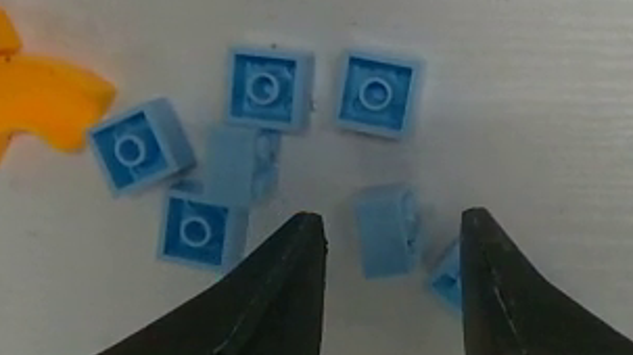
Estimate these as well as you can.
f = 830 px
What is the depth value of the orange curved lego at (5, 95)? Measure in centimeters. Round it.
18

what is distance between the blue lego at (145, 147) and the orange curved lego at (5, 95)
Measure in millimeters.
33

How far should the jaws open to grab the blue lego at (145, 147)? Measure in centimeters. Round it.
2

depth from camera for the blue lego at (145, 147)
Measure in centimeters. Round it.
17

